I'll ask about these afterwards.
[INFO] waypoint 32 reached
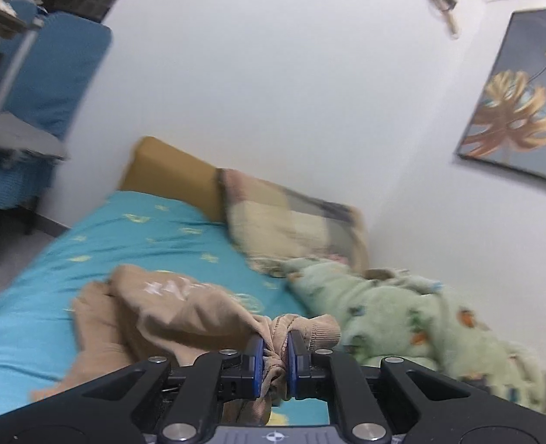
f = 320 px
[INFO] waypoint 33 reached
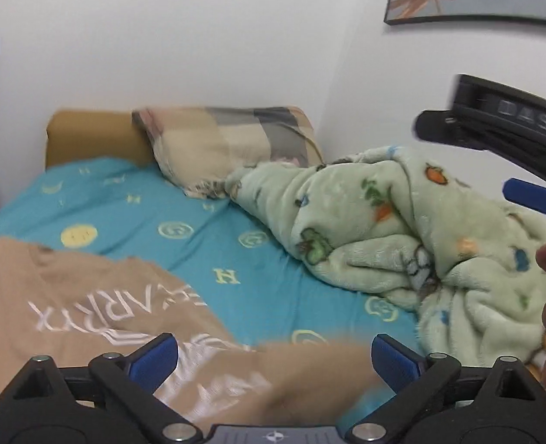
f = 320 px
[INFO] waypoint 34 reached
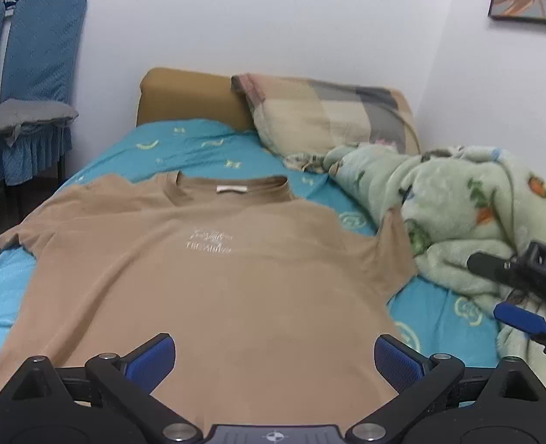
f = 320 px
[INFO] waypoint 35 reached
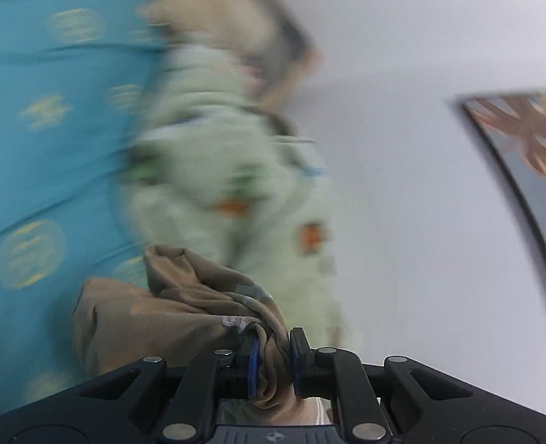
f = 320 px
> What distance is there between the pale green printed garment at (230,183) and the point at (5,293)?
0.33 m
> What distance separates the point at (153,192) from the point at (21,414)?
0.45 m
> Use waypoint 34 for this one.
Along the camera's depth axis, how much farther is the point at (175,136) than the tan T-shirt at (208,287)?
0.49 m
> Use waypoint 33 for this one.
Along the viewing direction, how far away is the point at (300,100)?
1.35 m
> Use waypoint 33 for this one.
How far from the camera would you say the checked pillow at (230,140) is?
1.00 m
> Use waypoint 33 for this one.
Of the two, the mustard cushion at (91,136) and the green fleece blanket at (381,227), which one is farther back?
the mustard cushion
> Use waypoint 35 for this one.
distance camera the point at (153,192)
0.47 m
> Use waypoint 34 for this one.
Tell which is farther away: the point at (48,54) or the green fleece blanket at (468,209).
the point at (48,54)
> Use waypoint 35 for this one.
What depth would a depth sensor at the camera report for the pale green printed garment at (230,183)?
0.47 m
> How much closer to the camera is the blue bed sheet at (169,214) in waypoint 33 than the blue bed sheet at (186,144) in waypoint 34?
0.16 m
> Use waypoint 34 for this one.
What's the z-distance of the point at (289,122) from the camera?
0.93 m
